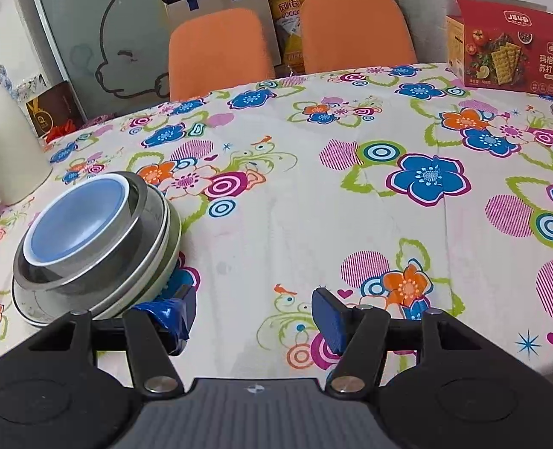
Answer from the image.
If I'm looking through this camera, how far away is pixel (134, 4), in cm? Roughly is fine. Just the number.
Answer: 119
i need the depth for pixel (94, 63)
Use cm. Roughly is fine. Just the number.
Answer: 139
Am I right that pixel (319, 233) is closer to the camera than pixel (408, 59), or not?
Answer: Yes.
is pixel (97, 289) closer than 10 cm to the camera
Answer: No.
